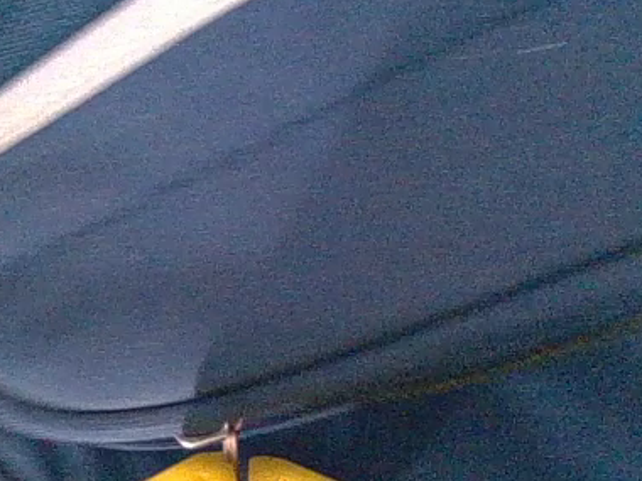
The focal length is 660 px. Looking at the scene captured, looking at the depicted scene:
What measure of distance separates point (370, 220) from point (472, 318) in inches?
0.82

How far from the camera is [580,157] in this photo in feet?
0.309

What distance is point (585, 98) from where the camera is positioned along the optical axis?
0.303 feet

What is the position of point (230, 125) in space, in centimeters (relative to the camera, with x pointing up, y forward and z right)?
(1.7, 9.6, -1.3)

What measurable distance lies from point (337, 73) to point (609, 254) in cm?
4.6

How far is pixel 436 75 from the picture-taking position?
9.3 cm

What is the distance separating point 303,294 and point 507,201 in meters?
0.032

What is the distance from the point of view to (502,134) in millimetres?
94

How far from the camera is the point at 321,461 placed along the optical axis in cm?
11.4

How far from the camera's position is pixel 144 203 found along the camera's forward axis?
0.100m

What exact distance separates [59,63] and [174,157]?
0.072 feet

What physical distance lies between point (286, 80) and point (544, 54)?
3.5 cm

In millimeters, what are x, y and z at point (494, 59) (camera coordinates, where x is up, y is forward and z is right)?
(24, 92, 23)

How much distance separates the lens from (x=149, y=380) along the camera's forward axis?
10.7cm

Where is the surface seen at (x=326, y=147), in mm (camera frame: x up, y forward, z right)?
(13, 96, 1)

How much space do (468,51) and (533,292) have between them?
0.035 metres

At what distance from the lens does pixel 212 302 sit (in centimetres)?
10.3

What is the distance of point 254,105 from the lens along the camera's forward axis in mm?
95
